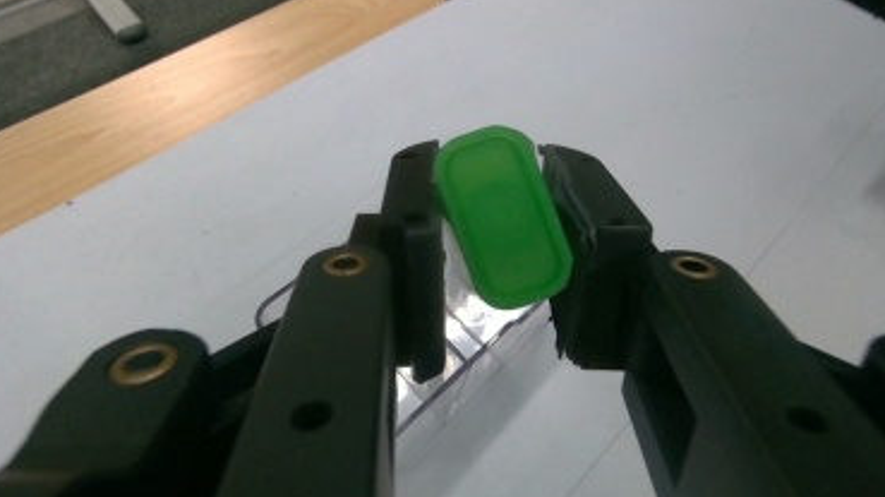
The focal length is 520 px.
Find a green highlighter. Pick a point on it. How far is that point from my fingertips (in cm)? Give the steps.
Where the fingertips would meet: at (478, 215), depth ≈ 10.8 cm
Green highlighter: at (492, 190), depth ≈ 9.2 cm
Forward = object depth − fingertip depth = 9.2 − 10.8 = -1.6 cm
Right of the fingertips ≈ 0.2 cm
Down from the fingertips ≈ -0.4 cm
Distance = √(forward² + right² + down²) = √((-1.6)² + 0.2² + (-0.4)²) = 1.7 cm
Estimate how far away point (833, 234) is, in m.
0.334
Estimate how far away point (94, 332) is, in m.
0.259
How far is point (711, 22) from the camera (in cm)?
43.6
